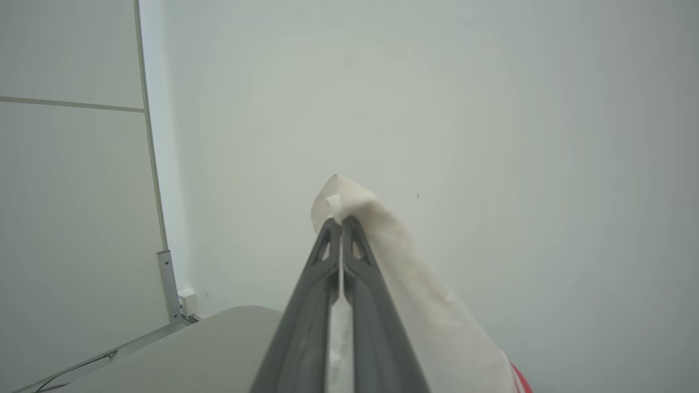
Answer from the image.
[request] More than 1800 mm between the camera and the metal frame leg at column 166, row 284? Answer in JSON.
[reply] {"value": false}
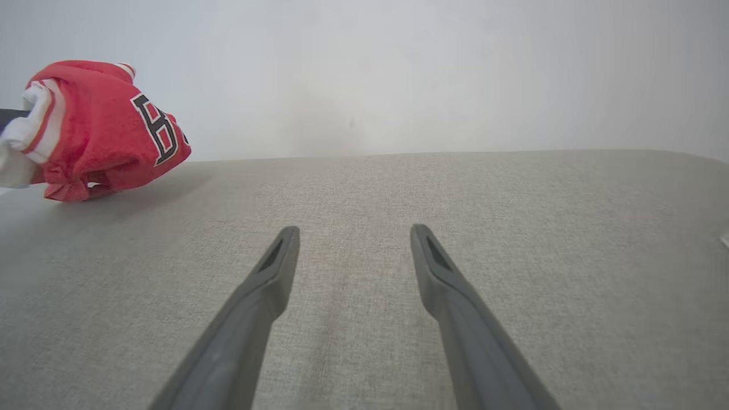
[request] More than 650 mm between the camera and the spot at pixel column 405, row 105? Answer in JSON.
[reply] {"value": false}
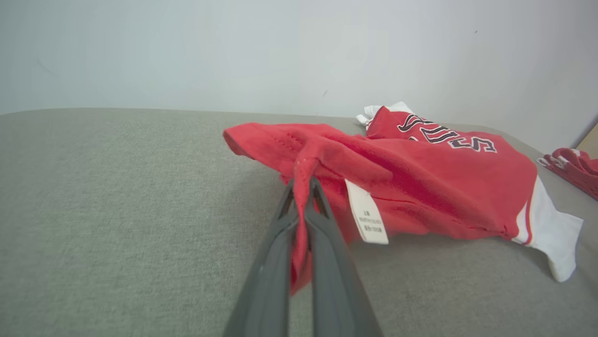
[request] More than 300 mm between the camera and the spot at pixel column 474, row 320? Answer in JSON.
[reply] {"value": false}
